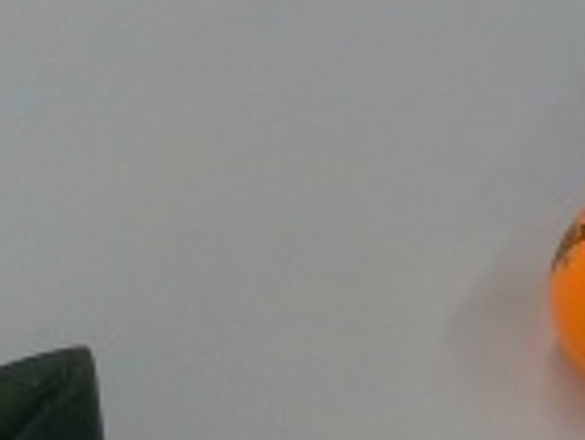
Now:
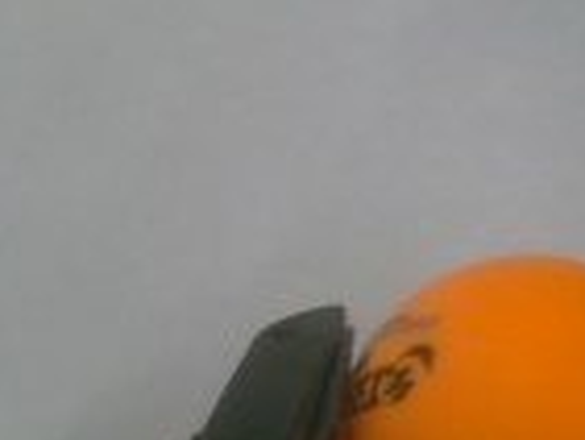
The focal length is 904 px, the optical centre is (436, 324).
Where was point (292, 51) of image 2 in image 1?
[372, 227]
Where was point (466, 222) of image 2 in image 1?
[516, 359]
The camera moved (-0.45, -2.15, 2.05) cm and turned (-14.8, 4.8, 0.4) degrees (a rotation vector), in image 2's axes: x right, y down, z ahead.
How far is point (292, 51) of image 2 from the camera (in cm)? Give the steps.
Same point in image 1: (372, 227)
Lens distortion: small
Without the rotation = (372, 227) rotated by (14.8, -4.8, -0.4) degrees = (287, -23)
Disparity in y = -23 - 51 = -74 px
Pixels from centre = -23 - 324 = -347 px
Depth = (focal length * move down - pixels from centre * move ahead) / disparity = (904 * (-2.15) - (-347) * 2.05) / (-74) = (-1943.6 - (-711.35)) / (-74) = -1232.25 / (-74) = 16.7 cm
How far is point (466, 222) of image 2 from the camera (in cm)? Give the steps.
Same point in image 1: (516, 359)
Lens distortion: small
Without the rotation = (516, 359) rotated by (14.8, -4.8, -0.4) degrees = (440, 122)
Disparity in y = 122 - 222 = -100 px
Pixels from centre = 122 - 324 = -202 px
Depth = (focal length * move down - pixels from centre * move ahead) / disparity = (904 * (-2.15) - (-202) * 2.05) / (-100) = (-1943.6 - (-414.1)) / (-100) = -1529.5 / (-100) = 15.3 cm
